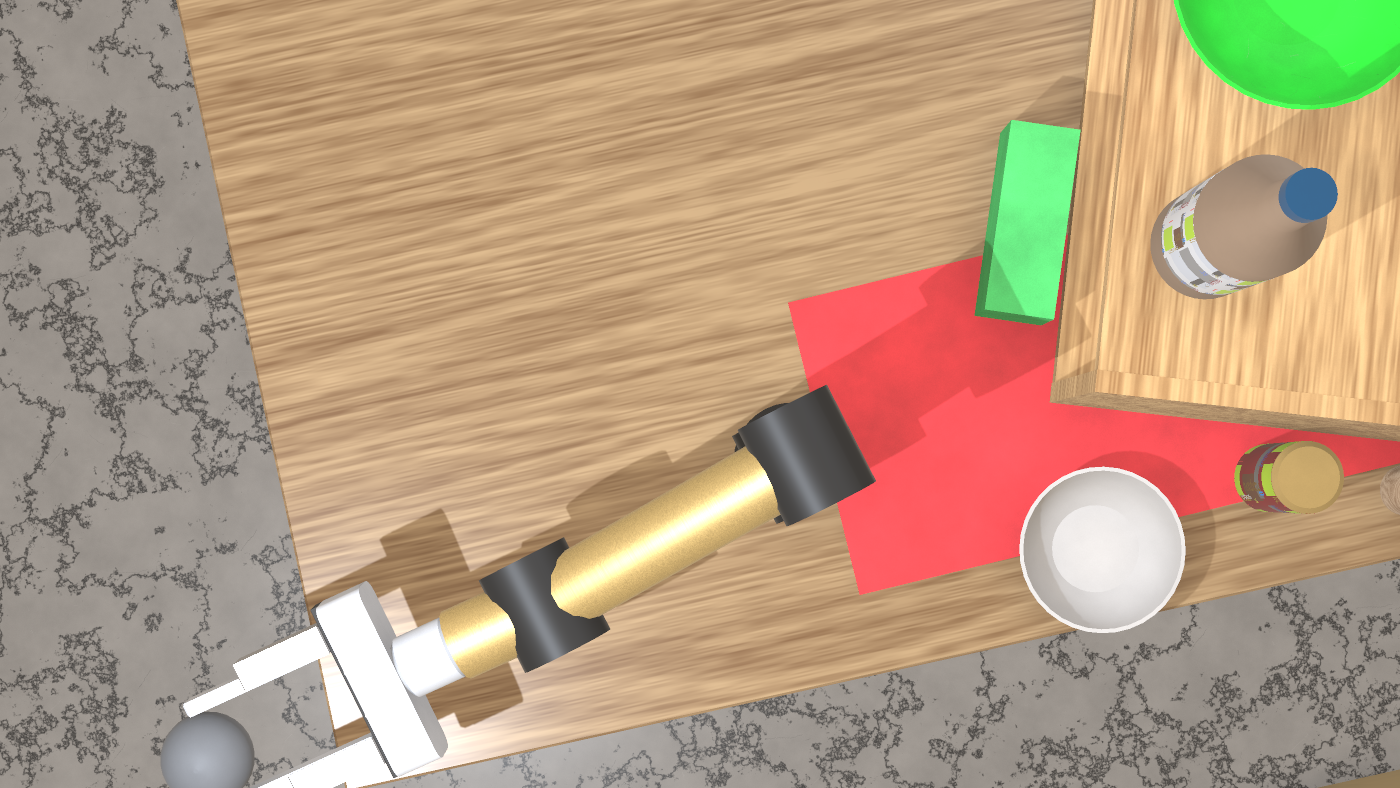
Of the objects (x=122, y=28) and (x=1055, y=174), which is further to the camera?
(x=122, y=28)

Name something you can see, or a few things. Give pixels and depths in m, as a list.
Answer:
- bowl [1102, 549]: 1.935 m
- ball [207, 753]: 1.758 m

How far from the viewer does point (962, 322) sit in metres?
1.945

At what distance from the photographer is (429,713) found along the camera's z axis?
5.857 feet

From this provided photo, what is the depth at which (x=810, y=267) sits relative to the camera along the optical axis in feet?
6.392

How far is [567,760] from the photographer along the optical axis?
9.330 ft

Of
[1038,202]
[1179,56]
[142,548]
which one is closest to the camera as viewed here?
[1179,56]

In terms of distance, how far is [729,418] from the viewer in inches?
76.54

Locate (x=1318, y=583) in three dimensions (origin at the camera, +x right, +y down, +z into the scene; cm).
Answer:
(70.9, 21.7, 285.1)

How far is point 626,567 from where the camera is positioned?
5.602ft

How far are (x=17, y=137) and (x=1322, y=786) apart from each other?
1.673 metres

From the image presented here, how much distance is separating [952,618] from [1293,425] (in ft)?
0.982

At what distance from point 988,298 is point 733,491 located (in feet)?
1.026

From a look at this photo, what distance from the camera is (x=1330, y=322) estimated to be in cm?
172.1

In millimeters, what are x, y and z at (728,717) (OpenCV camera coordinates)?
(33, 370, 2846)

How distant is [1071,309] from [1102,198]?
0.295 ft

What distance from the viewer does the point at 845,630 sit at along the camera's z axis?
1.938 meters

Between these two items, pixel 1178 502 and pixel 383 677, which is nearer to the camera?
pixel 383 677
